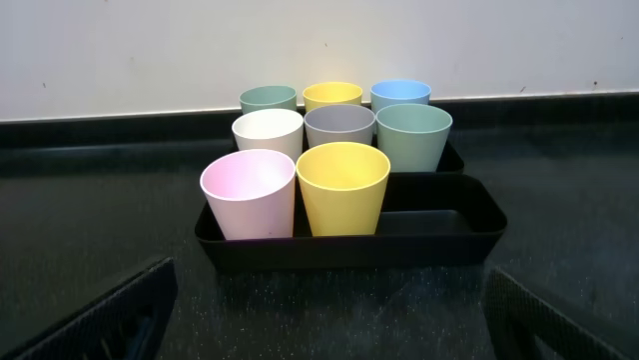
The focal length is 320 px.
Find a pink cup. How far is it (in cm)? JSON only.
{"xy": [247, 180], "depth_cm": 29.0}
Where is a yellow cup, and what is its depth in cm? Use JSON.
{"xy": [342, 168], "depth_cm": 29.9}
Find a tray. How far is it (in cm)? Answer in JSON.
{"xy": [442, 218], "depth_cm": 33.0}
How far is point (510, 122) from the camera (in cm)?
48.0
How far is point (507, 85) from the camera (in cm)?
47.2
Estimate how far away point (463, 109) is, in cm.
47.1
